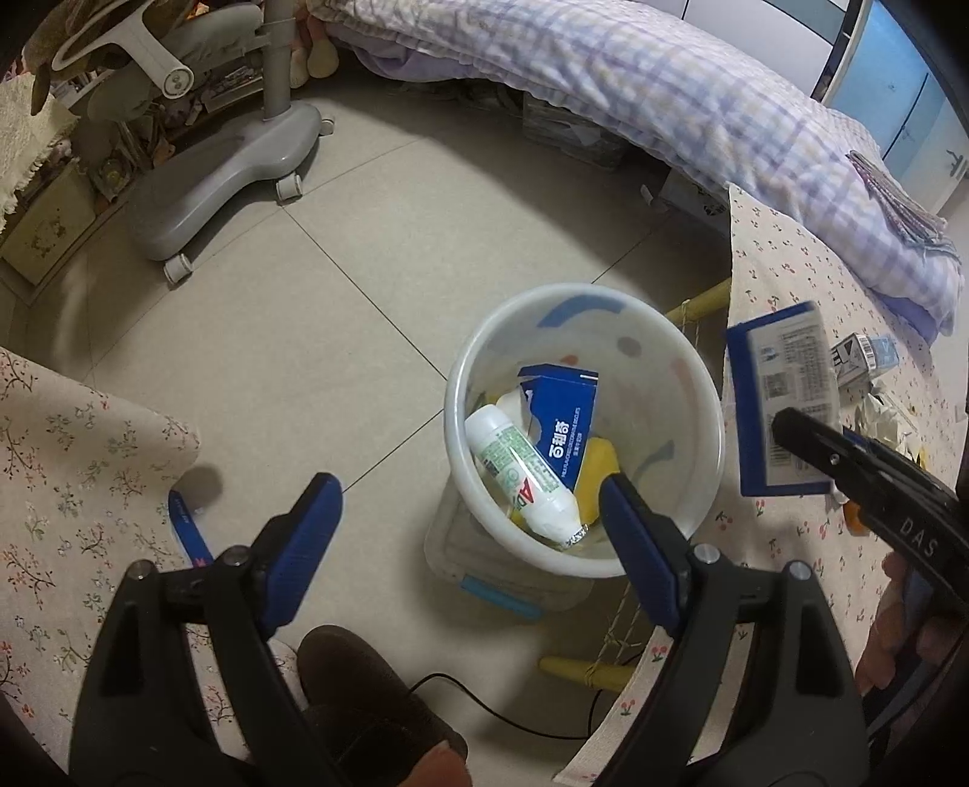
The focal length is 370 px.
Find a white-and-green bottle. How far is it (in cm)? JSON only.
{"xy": [515, 467], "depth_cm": 24.1}
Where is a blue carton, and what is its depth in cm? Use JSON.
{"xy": [564, 424], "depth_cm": 26.9}
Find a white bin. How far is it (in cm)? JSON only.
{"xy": [697, 400], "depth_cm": 22.5}
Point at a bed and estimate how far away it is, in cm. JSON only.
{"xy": [667, 91], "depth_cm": 37.0}
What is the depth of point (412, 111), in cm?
87.1
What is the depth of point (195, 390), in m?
0.51
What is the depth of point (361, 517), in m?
0.46
